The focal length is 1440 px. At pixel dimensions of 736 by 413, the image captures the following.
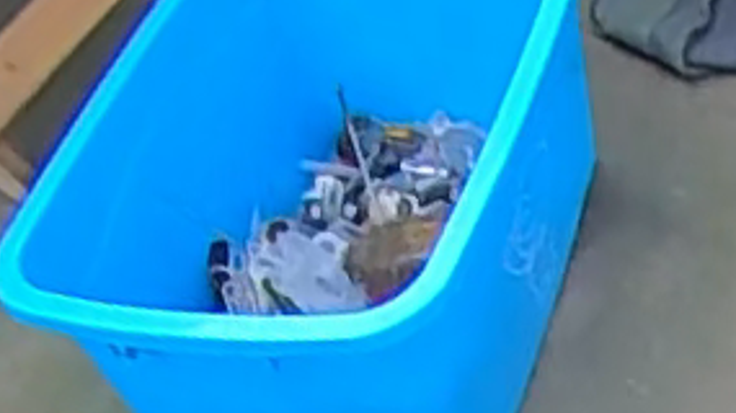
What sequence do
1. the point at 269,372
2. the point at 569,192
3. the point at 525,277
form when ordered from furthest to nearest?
the point at 569,192 → the point at 525,277 → the point at 269,372

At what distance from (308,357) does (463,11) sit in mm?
368

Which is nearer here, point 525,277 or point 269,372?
point 269,372

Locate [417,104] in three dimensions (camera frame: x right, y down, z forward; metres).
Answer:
(0.036, -0.076, 1.070)

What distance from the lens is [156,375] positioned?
2.620 feet

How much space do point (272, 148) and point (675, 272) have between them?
32.1 cm

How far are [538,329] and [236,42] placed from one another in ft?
1.031

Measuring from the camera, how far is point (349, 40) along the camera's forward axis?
1.036m

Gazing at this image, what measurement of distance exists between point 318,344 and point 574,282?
285 mm

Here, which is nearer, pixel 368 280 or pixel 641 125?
pixel 368 280

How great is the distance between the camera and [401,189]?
1.049 meters

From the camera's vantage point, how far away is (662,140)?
104.1 cm

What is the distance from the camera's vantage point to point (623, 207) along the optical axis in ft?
3.289

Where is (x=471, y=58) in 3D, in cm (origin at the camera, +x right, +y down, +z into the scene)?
(7.4, -10.7, 103.5)

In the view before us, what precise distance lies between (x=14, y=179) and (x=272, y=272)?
0.462 metres

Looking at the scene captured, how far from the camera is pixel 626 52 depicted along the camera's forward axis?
3.645 feet

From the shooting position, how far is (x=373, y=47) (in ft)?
3.413

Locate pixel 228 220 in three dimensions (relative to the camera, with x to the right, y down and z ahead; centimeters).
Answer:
(-10.5, 1.1, 111.0)

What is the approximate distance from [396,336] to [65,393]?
409 millimetres

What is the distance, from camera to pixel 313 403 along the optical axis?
2.516ft

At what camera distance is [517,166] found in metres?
0.867

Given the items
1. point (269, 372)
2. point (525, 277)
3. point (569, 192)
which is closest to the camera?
point (269, 372)

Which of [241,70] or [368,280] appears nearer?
[368,280]
